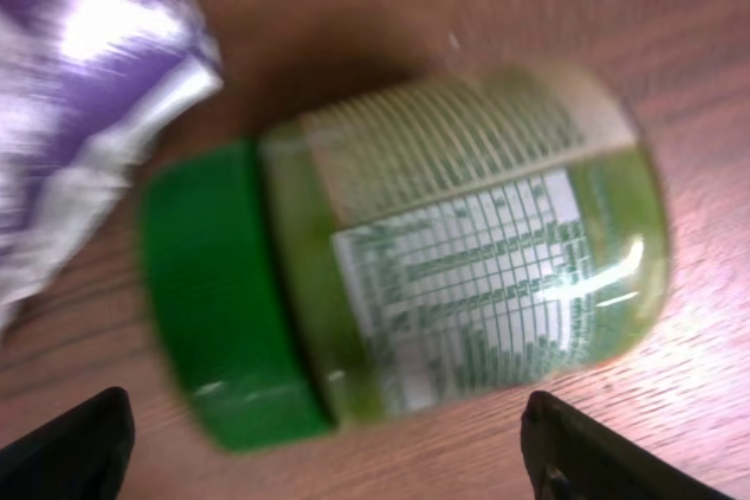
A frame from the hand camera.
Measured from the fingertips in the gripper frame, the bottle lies 1.3 centimeters right, 4.2 centimeters up and 0.9 centimeters back.
